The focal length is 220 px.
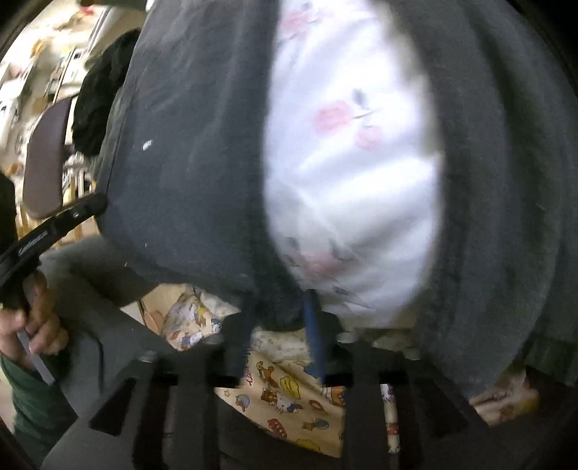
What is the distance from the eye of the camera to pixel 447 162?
7.0 centimetres

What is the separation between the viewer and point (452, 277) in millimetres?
70

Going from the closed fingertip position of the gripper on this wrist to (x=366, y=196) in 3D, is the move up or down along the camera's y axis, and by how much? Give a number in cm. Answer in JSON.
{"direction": "up", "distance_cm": 5.6}

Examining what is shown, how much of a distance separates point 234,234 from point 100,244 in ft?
1.01

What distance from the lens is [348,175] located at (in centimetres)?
9.8

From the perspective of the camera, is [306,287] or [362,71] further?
[306,287]

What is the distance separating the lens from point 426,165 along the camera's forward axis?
0.08 m

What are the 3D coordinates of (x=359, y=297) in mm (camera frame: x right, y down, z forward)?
(42, 30, 110)

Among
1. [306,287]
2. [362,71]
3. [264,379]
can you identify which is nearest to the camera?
[362,71]

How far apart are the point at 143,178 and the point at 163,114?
65mm

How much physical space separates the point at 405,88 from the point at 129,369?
168mm

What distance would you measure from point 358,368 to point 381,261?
0.05m

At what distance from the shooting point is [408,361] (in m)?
0.07

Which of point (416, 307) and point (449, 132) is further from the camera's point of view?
point (416, 307)

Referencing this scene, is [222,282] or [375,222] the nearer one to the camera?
[375,222]

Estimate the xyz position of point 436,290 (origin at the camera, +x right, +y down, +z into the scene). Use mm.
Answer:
(68, 22, 78)

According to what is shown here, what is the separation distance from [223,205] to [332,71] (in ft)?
0.34

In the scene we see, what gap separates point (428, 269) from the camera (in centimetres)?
8.2

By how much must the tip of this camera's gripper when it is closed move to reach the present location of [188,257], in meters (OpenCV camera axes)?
(-0.068, -0.024, 0.026)

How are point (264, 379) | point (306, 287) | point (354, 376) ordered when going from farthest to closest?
point (264, 379) → point (306, 287) → point (354, 376)

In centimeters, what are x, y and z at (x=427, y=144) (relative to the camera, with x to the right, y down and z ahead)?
(6.4, -4.2, 7.4)

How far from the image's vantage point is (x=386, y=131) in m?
0.08

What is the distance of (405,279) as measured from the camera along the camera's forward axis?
0.299 ft

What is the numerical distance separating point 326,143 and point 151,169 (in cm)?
16.6

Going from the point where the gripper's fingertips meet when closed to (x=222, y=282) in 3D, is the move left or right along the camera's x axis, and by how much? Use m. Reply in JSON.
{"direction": "left", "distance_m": 0.040}

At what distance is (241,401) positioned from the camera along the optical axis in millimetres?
180

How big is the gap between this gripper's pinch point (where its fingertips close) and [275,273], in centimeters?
1.8
